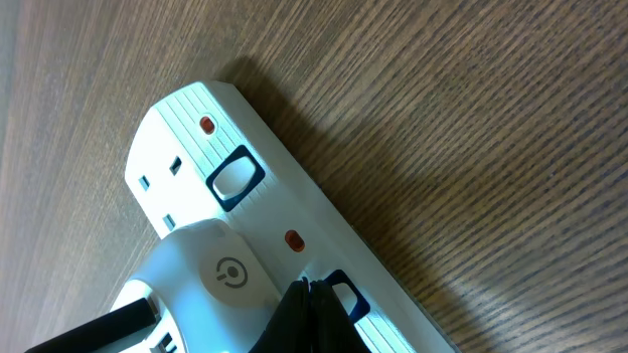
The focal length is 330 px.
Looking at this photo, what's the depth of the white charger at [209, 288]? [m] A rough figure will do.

0.08 metres

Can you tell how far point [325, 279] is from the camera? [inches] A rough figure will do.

4 inches

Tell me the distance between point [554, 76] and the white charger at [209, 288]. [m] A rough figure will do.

0.10 metres

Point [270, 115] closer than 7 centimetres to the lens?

nope

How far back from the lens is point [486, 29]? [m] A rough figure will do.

0.09 metres

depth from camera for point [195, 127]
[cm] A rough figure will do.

13 centimetres

